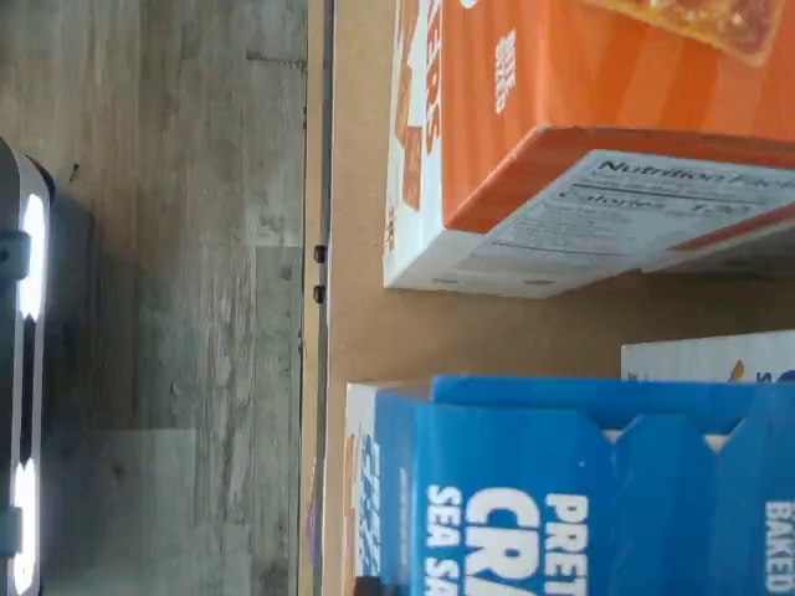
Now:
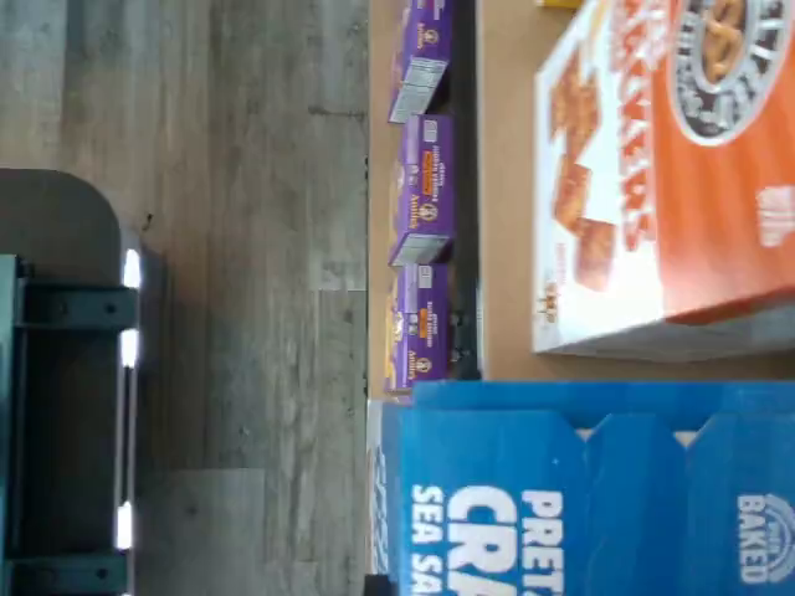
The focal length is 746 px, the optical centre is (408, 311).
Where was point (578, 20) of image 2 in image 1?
out of view
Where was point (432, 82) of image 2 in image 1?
hidden
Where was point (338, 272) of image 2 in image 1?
[276, 227]
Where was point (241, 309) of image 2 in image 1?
[173, 265]
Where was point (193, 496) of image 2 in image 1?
[120, 456]
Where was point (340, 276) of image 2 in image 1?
[279, 231]
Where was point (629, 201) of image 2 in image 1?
[429, 96]
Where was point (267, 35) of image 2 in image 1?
out of view
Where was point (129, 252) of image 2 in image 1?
[32, 198]
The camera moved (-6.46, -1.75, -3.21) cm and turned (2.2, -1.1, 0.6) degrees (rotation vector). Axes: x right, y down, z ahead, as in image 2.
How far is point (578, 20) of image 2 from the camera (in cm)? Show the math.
Match in image 1: out of view, so can't triangulate
Depth ≈ 31.6 cm
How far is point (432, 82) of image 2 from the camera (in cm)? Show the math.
Match in image 1: hidden, so can't triangulate
Depth ≈ 92.3 cm
